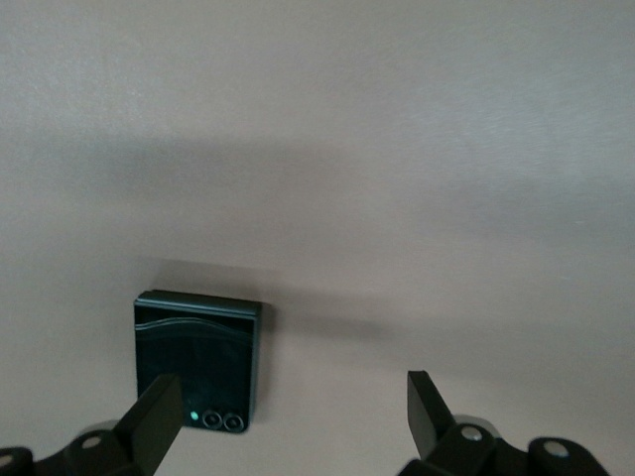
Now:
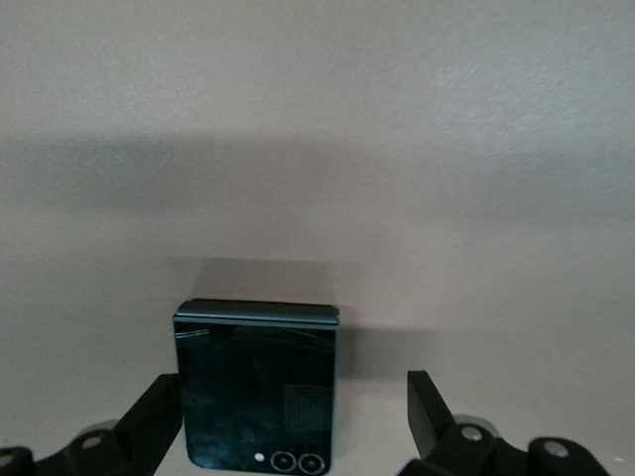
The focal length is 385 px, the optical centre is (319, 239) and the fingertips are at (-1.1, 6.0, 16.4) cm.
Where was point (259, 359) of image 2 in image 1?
[198, 339]
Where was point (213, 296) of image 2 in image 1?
[169, 288]
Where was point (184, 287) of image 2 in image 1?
[145, 279]
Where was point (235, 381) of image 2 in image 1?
[178, 354]
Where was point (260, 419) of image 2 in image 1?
[196, 386]
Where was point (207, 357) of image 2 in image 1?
[159, 335]
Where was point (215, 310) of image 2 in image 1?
[166, 299]
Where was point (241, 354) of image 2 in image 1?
[183, 333]
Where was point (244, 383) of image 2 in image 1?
[185, 356]
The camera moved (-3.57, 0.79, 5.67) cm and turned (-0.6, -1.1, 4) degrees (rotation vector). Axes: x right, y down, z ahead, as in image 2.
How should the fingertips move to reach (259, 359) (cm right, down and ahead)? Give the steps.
Match in image 1: (198, 339)
Lens distortion: small
With the camera's turn undone = (198, 339) rotated by (0.6, 1.1, -4) degrees = (213, 342)
Disparity in x = 213 - 259 = -46 px
Pixels from centre = 213 - 319 = -106 px
Depth = (focal length × move right - pixels from centre × move ahead) / disparity = (385 × (-3.57) - (-106) × 5.67) / (-46) = (-1374.45 - (-601.02)) / (-46) = -773.43 / (-46) = 16.8 cm
Right of the camera = (x - centre x) × depth / focal length = (259 - 319) × 16.8 / 385 = -2.6 cm
Down from the camera = (y - centre y) × depth / focal length = (359 - 239) × 16.8 / 385 = 5.2 cm
Offset = (right, down, depth) - fingertips = (-2.6, 5.2, 16.8) - (-1.1, 6.0, 16.4) = (-1.5, -0.8, 0.4) cm
Between the fingers? yes
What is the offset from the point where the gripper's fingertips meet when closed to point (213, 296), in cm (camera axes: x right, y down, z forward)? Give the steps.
Match in image 1: (169, 288)
Lens distortion: small
With the camera's turn undone = (169, 288) rotated by (0.6, 1.1, -4) degrees = (181, 294)
Disparity in x = 181 - 213 = -32 px
Pixels from centre = 181 - 319 = -138 px
Depth = (focal length × move right - pixels from centre × move ahead) / disparity = (385 × (-3.57) - (-138) × 5.67) / (-32) = (-1374.45 - (-782.46)) / (-32) = -591.99 / (-32) = 18.5 cm
Right of the camera = (x - centre x) × depth / focal length = (213 - 319) × 18.5 / 385 = -5.1 cm
Down from the camera = (y - centre y) × depth / focal length = (296 - 239) × 18.5 / 385 = 2.7 cm
Offset = (right, down, depth) - fingertips = (-5.1, 2.7, 18.5) - (-1.1, 6.0, 16.4) = (-4.0, -3.3, 2.1) cm
Between the fingers? no
